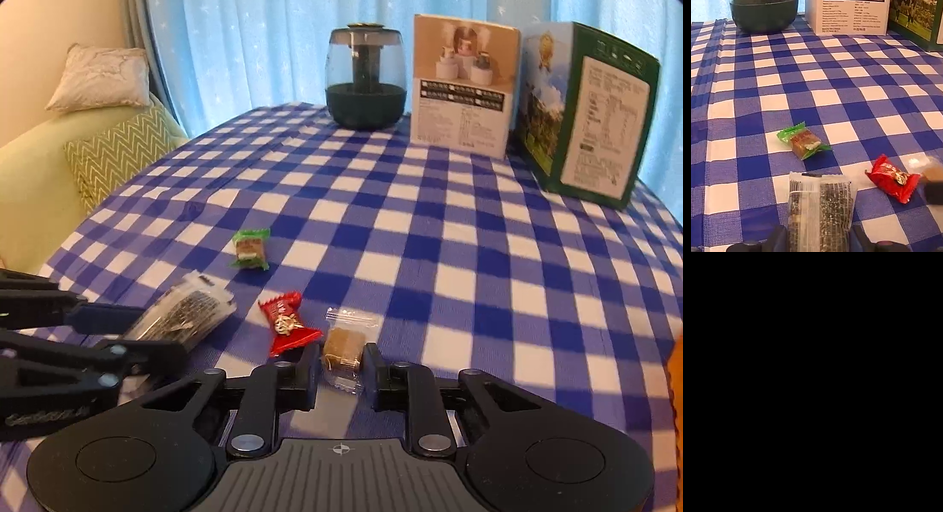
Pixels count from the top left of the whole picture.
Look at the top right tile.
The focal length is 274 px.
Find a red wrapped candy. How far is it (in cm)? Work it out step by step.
Position in the image: (892, 178)
Edges: (872, 167), (913, 191)
Span in pixels = sqrt((913 - 872)^2 + (191 - 167)^2) = 48 px
Physical span: about 3.8 cm
Depth = focal length * physical span / span in pixels = 274 * 3.8 / 48 = 21.7 cm
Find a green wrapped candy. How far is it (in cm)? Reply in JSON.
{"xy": [804, 140], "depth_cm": 23.4}
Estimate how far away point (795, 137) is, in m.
0.236
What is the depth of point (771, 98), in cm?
29.1
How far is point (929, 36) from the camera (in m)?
0.399
